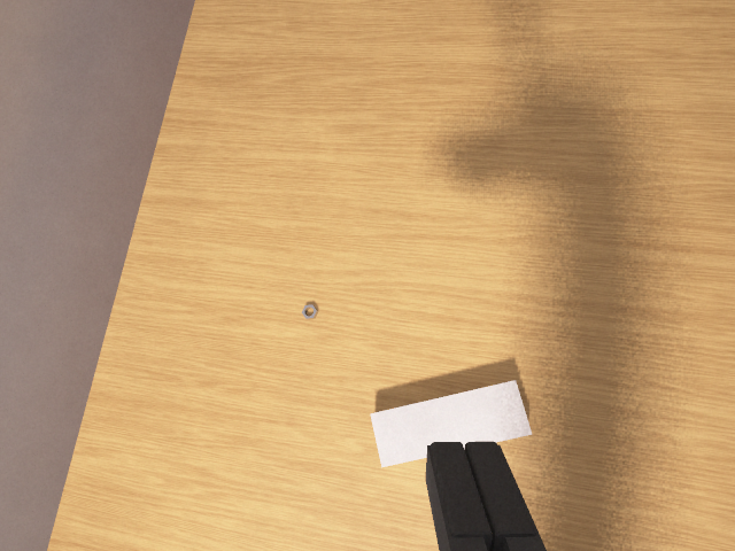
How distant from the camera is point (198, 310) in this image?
0.466 meters

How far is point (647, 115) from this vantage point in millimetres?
439

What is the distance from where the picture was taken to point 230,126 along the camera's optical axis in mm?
512

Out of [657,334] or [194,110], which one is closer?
[657,334]

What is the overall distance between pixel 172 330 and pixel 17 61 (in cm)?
35.7

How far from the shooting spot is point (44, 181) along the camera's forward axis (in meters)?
0.567

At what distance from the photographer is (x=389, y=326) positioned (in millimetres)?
431

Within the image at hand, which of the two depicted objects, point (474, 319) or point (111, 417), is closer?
point (474, 319)

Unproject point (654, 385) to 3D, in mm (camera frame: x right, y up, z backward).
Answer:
(236, -91, -384)

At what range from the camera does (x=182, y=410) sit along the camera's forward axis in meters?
0.444

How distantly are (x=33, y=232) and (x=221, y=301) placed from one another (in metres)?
0.285

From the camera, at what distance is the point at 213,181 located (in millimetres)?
499

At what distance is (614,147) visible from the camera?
0.437 m

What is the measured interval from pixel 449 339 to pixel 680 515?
0.220 m

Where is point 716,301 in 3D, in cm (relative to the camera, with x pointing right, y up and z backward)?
(29.3, -2.2, -39.1)

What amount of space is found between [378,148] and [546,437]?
312mm

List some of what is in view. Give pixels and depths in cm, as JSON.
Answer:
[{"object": "nut", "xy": [307, 308], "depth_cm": 44.2}, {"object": "block", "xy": [450, 421], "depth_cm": 37.5}]
